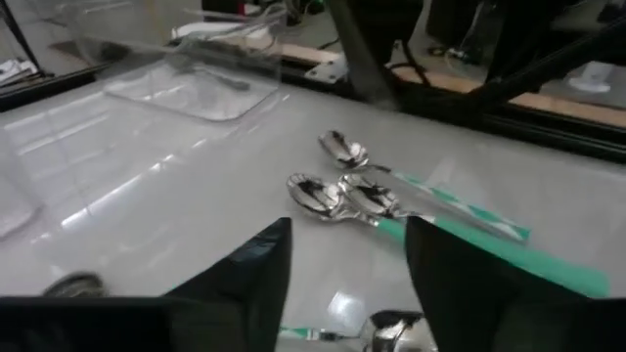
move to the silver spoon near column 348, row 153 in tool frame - 0.022 m right, 0.029 m down, 0.211 m forward
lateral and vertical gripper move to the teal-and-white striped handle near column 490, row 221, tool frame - 0.125 m right, 0.060 m down
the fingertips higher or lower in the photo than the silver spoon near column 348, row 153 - lower
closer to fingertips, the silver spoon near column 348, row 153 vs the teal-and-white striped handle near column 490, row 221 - the teal-and-white striped handle
